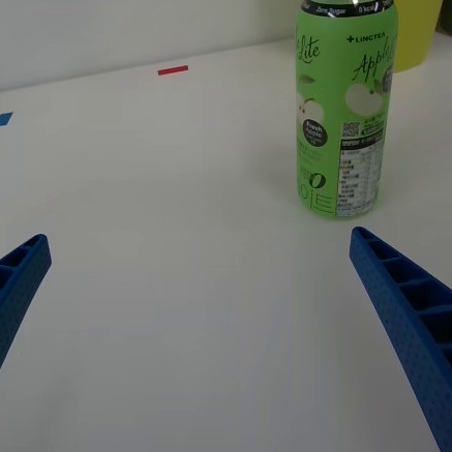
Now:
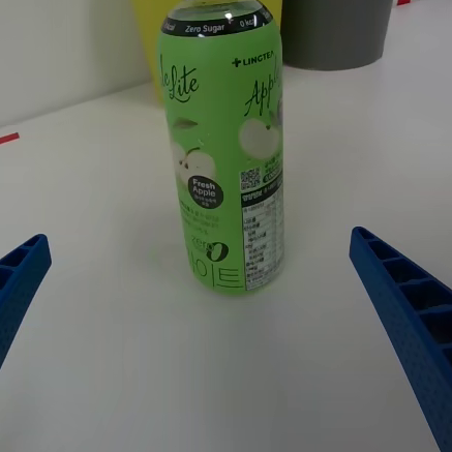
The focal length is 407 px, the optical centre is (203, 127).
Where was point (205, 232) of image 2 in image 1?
[310, 163]
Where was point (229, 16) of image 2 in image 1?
[355, 1]
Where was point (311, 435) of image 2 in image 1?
[352, 316]
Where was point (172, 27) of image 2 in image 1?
[307, 6]
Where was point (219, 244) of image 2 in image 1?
[319, 175]
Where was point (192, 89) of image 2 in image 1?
[314, 54]
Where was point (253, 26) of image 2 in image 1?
[374, 11]
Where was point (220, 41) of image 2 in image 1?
[340, 22]
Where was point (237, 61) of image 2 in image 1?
[351, 38]
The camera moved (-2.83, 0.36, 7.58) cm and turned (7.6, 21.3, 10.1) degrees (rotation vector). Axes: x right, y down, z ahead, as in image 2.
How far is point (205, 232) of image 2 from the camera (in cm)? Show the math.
Match in image 1: (310, 163)
Lens distortion: small
Without the rotation = (310, 163) rotated by (-7.6, -21.3, -10.1) degrees = (167, 211)
Disparity in x = 167 - 205 = -38 px
Pixels from centre = 167 - 203 = -36 px
Depth = (focal length * move right - pixels from centre * move ahead) / disparity = (407 * (-2.83) - (-36) * 7.58) / (-38) = (-1151.81 - (-272.88)) / (-38) = -878.93 / (-38) = 23.1 cm
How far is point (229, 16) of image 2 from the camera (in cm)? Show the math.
Match in image 1: (355, 1)
Lens distortion: small
Without the rotation = (355, 1) rotated by (-7.6, -21.3, -10.1) degrees = (178, 54)
Disparity in x = 178 - 229 = -51 px
Pixels from centre = 178 - 203 = -25 px
Depth = (focal length * move right - pixels from centre * move ahead) / disparity = (407 * (-2.83) - (-25) * 7.58) / (-51) = (-1151.81 - (-189.5)) / (-51) = -962.31 / (-51) = 18.9 cm
